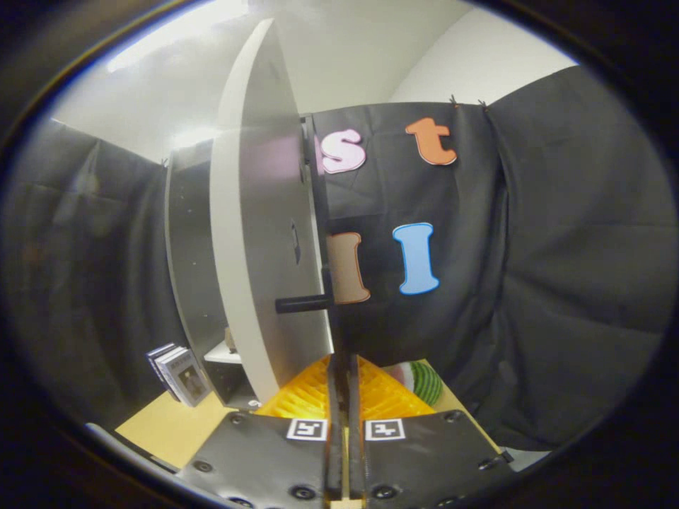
Q: How far is the shoe cabinet located at 192,247 to the pale shelf located at 223,354?
(A) 0.32 m (B) 0.04 m (C) 0.09 m (D) 0.16 m
A: A
Q: Find the distance between the surface at 360,203 and the camera.
(A) 0.53 m (B) 0.86 m (C) 1.38 m
A: B
Q: which of the surface at 534,288 and the shoe cabinet located at 192,247 does the camera see from farther away
(A) the shoe cabinet located at 192,247 (B) the surface at 534,288
A: B
